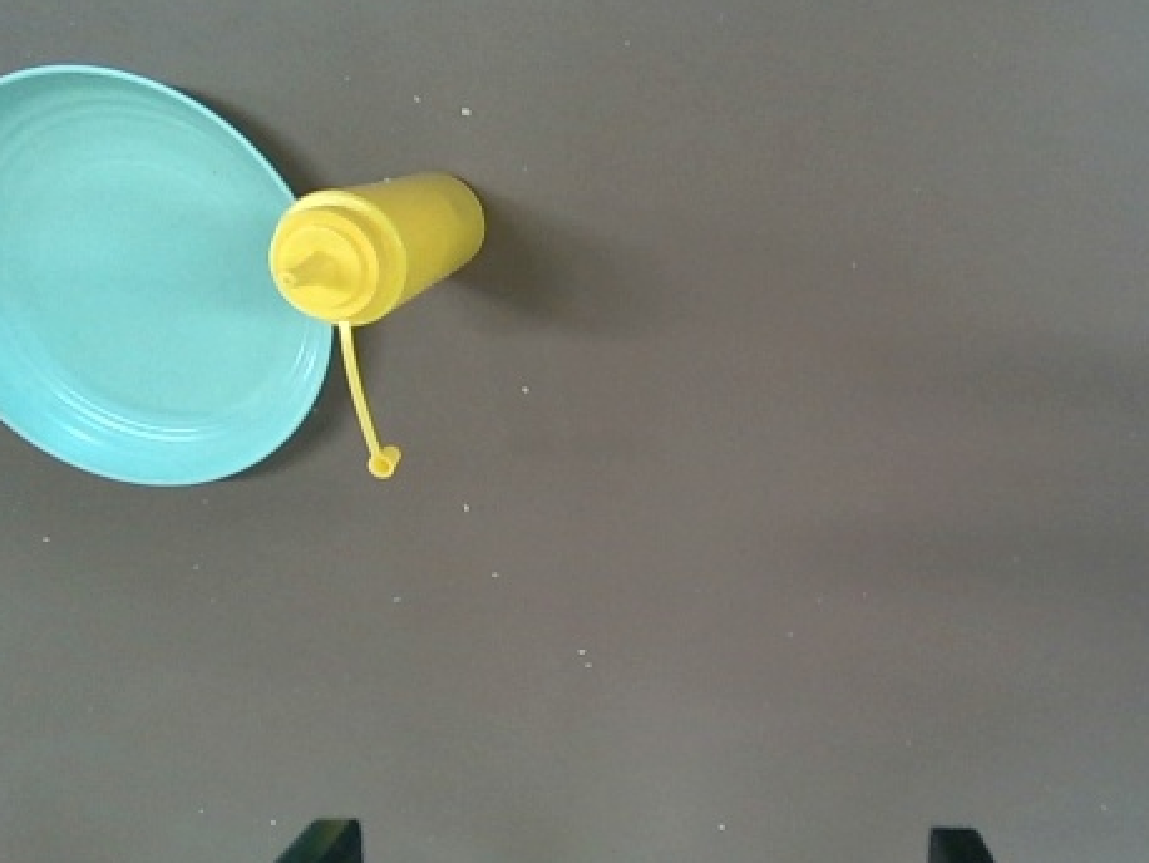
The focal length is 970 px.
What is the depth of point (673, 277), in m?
0.480
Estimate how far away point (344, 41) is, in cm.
44.0
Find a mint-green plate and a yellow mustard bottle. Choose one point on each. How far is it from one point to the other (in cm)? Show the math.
Mint-green plate: pixel (86, 267), depth: about 47.4 cm
Yellow mustard bottle: pixel (375, 249), depth: about 33.8 cm
Difference across the image: about 19.3 cm
Depth difference = 47.4 - 33.8 = 13.6 cm
Distance = sqrt(difference across the image^2 + depth difference^2) = sqrt(19.3^2 + 13.6^2) = 23.6 cm
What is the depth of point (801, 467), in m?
0.519
